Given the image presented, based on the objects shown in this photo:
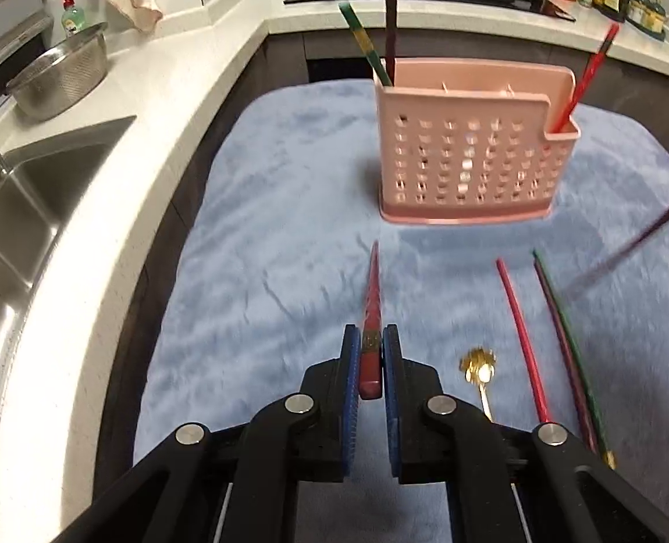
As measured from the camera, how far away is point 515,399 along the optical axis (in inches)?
9.32

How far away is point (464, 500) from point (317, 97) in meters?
0.54

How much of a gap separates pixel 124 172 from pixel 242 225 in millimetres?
170

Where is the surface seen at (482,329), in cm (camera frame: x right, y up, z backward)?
(11.9, -4.9, -27.2)

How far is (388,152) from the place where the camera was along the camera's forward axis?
28.4 centimetres

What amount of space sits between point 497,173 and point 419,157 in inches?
2.87

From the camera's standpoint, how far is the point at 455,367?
0.848 feet

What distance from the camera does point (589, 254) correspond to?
0.29m

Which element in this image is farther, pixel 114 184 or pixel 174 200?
pixel 174 200

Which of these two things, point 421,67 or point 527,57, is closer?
point 421,67

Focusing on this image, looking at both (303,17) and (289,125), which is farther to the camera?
(303,17)

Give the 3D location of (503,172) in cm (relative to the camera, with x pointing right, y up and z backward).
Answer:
(14.8, 8.6, -28.1)

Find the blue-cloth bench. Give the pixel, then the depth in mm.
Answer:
[266,271], 328 mm

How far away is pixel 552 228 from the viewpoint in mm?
316

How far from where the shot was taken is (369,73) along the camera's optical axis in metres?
0.75

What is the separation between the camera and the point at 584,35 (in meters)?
0.55

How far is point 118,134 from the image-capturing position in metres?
0.42

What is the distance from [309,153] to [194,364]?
0.894 feet

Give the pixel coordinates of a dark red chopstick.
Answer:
(372, 295)
